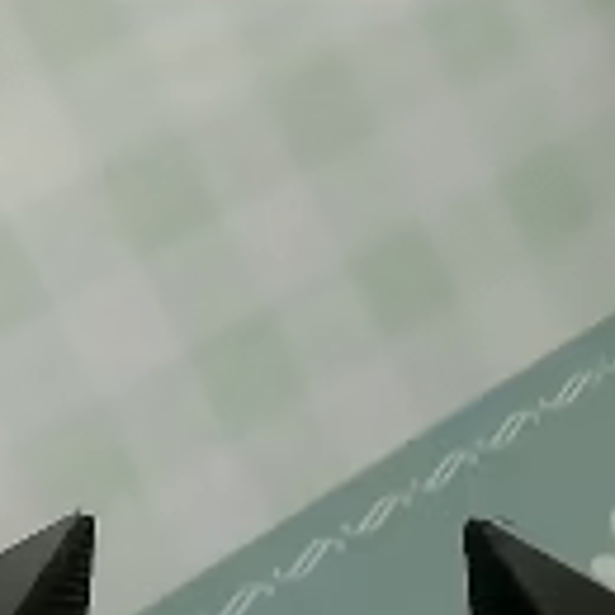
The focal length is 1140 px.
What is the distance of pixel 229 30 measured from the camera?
46.3cm

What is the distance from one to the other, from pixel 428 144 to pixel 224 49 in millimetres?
93

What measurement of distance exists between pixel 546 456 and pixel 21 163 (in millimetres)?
250

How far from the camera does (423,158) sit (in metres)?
0.484

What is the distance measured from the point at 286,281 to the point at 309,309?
0.050ft

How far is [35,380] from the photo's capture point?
0.436 m

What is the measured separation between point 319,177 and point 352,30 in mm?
63

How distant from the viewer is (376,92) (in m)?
0.479

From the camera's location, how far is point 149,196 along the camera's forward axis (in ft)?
1.482

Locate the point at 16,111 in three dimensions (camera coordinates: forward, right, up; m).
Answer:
(0.439, -0.111, 0.075)

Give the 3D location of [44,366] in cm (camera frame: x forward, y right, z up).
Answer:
(43.7, -10.1, -2.3)

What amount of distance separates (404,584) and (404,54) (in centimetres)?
22.2

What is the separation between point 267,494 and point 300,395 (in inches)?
1.68

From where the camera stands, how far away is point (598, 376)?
1.641ft

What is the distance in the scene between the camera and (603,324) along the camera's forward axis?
50.3cm

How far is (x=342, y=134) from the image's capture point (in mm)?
475

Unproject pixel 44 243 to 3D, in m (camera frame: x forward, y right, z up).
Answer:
(0.440, -0.101, 0.025)

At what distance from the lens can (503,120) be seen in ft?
1.623
